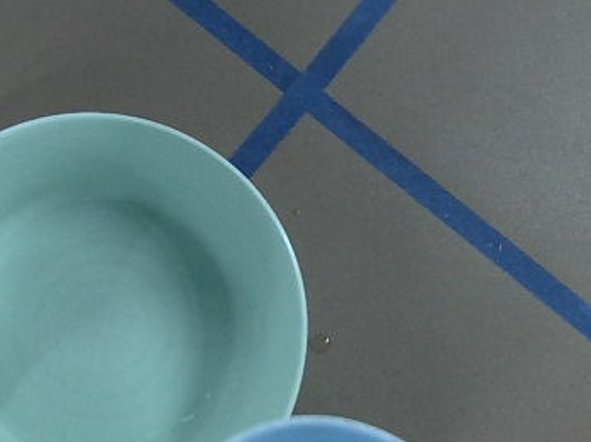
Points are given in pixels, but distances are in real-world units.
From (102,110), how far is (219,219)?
61mm

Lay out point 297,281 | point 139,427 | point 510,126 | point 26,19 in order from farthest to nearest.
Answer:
point 510,126 > point 26,19 > point 139,427 > point 297,281

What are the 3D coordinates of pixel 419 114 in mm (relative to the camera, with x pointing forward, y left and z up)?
(282, -44, 38)

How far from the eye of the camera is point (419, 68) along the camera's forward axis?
284 mm

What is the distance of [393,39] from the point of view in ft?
0.935

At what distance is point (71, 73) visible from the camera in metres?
0.264

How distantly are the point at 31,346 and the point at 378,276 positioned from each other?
0.117 m

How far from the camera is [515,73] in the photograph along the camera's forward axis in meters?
0.290

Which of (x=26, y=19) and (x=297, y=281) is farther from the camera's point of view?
(x=26, y=19)

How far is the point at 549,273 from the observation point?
0.280m

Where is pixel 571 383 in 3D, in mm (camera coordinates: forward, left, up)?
(274, -94, -55)

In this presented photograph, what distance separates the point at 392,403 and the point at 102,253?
10.8 cm

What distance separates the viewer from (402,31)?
0.286m

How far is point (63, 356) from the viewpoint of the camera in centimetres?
24.5

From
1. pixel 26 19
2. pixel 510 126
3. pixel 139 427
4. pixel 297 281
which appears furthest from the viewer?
pixel 510 126

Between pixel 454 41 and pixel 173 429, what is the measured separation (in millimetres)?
168

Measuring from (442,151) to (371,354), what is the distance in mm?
76

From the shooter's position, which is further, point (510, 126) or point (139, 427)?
point (510, 126)

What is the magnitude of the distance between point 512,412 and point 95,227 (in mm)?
152

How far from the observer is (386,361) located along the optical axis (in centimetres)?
26.6

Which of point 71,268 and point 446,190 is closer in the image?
point 71,268

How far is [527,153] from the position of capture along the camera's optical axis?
28.6 centimetres

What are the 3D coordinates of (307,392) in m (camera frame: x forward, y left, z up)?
(0.261, -0.004, -0.057)
